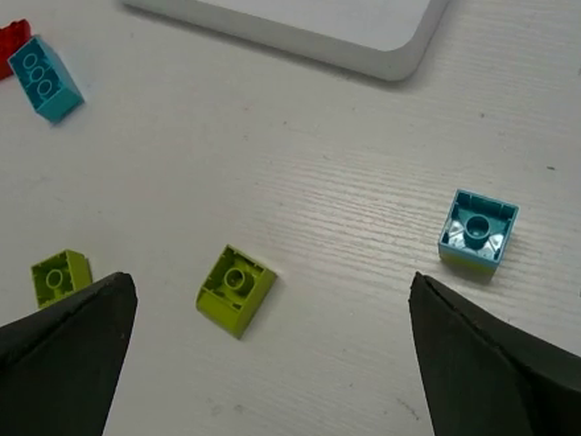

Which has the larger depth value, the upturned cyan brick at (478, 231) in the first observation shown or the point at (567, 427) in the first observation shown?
upturned cyan brick at (478, 231) in the first observation shown
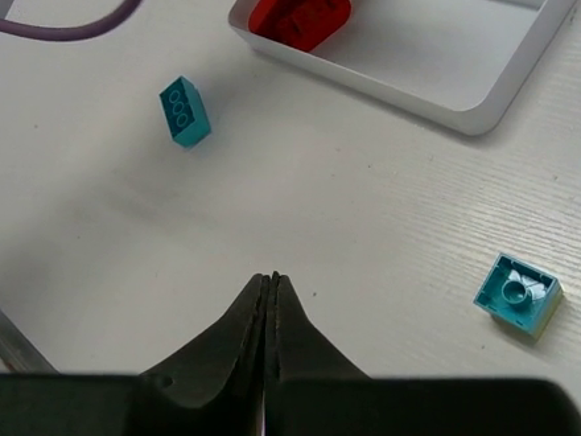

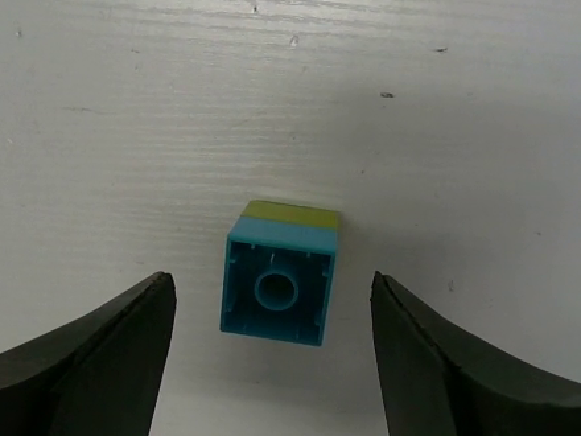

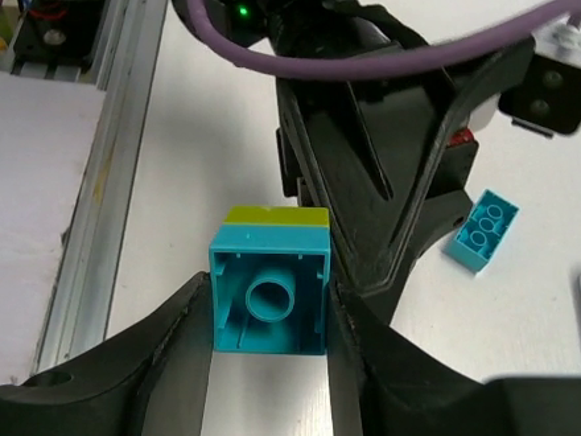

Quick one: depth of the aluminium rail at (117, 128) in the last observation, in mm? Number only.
450
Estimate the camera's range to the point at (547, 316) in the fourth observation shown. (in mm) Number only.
401
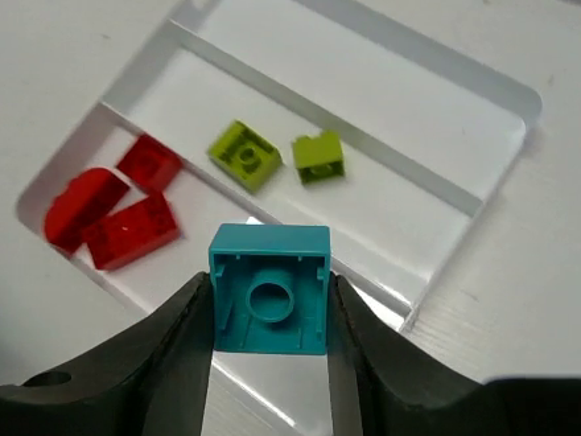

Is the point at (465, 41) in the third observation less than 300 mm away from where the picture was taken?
yes
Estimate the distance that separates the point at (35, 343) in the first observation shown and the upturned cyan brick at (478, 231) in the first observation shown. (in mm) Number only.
233
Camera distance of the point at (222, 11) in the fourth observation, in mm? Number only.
290
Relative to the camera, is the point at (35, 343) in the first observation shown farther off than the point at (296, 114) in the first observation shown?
no
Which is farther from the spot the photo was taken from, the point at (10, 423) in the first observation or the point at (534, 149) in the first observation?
point at (534, 149) in the first observation
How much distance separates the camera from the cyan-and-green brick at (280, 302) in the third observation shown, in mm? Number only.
154
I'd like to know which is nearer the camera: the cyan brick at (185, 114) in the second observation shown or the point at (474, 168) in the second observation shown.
point at (474, 168) in the second observation shown
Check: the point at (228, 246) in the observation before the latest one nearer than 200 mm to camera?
yes
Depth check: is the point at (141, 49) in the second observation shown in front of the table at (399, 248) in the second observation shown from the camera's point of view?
no
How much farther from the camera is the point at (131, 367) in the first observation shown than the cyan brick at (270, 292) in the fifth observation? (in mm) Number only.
200
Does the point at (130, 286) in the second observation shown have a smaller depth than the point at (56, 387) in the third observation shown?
no
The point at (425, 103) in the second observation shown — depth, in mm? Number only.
349
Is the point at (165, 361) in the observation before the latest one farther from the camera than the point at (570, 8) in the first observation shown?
no
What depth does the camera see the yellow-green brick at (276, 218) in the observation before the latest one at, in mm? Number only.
152
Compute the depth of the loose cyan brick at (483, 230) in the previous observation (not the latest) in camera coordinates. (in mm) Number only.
411
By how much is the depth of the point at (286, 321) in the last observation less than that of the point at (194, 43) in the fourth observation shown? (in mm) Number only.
374
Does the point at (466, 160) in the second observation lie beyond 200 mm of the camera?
yes
